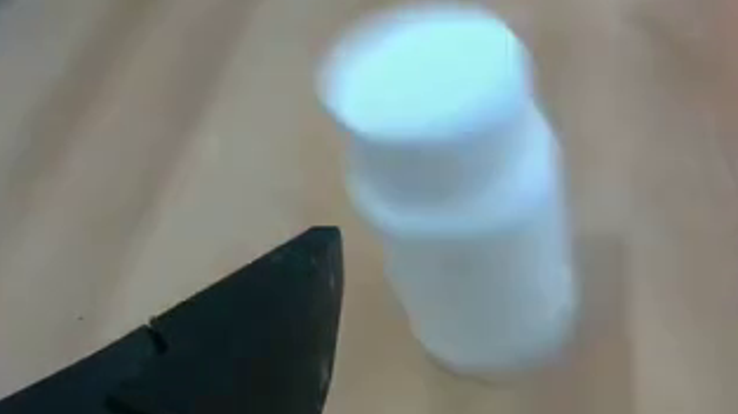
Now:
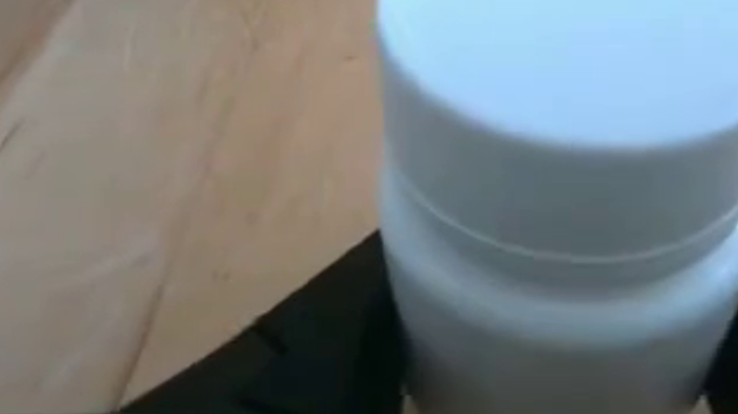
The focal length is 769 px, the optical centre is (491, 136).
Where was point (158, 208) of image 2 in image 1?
[284, 208]
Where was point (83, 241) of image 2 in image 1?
[241, 232]
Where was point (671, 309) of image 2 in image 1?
[510, 214]
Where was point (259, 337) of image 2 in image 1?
on the gripper
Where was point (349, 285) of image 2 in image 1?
on the gripper
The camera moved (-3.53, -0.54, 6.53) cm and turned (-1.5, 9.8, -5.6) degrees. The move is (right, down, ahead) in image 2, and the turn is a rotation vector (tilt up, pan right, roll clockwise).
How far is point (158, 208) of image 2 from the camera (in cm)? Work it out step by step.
In image 1: (284, 208)
Lens distortion: small
Without the rotation = (284, 208) rotated by (1.5, -9.8, 5.6) degrees = (130, 163)
Disparity in y = 163 - 208 = -45 px
Pixels from centre = 163 - 136 = 27 px
Depth = (focal length · move down - pixels from centre · move ahead) / disparity = (769 · (-0.54) - 27 · 6.53) / (-45) = (-415.26 - 176.31) / (-45) = -591.57 / (-45) = 13.1 cm
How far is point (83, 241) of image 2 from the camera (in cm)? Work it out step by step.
In image 1: (241, 232)
Lens distortion: small
Without the rotation = (241, 232) rotated by (1.5, -9.8, 5.6) degrees = (78, 185)
Disparity in y = 185 - 241 = -56 px
Pixels from centre = 185 - 136 = 49 px
Depth = (focal length · move down - pixels from centre · move ahead) / disparity = (769 · (-0.54) - 49 · 6.53) / (-56) = (-415.26 - 319.97) / (-56) = -735.23 / (-56) = 13.1 cm
